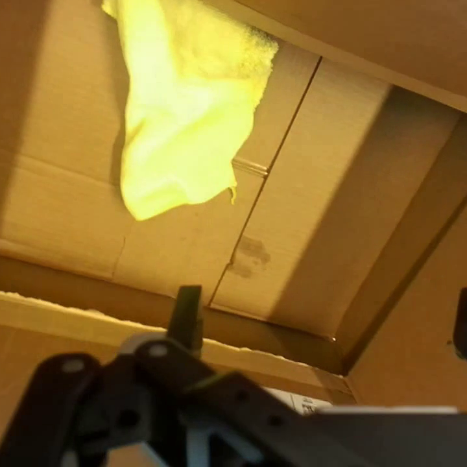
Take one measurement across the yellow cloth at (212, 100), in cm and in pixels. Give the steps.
Actual span ≈ 12.0 cm
Opposite edges: (124, 110), (263, 95)
Span in the image = √((263 - 124)² + (110 - 95)²) = 140 px
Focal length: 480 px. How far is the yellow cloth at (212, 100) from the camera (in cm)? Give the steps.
Distance = focal length × actual span / span in the image = 480 × 12.0 / 140 = 41.1 cm
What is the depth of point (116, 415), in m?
0.112
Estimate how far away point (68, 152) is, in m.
0.435
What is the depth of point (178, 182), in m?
0.442
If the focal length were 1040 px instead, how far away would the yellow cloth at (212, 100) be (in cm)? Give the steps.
Distance = focal length × actual span / span in the image = 1040 × 12.0 / 140 = 89.1 cm
